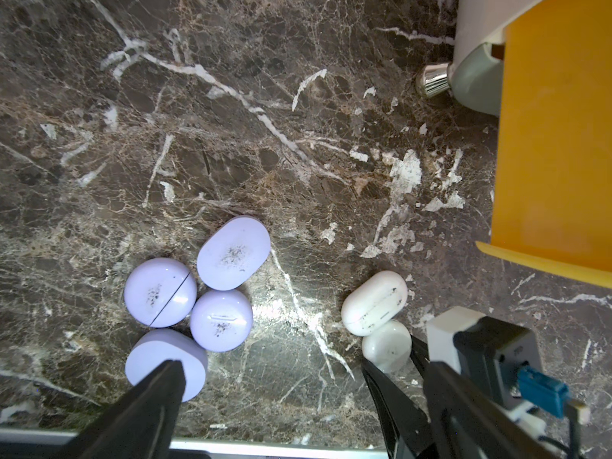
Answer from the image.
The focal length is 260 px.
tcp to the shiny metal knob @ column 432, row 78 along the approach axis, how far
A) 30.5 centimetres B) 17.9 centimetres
B) 17.9 centimetres
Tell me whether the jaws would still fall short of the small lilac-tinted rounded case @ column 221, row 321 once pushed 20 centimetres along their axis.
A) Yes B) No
B) No
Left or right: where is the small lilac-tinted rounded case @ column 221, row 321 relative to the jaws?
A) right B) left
B) left
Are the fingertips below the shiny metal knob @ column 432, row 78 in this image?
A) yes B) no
A) yes
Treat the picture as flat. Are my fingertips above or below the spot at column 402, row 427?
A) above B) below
A) above
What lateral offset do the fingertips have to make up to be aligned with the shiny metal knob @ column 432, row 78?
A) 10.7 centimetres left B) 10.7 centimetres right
B) 10.7 centimetres right
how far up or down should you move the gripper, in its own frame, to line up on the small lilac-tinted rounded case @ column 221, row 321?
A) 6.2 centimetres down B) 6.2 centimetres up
A) 6.2 centimetres down
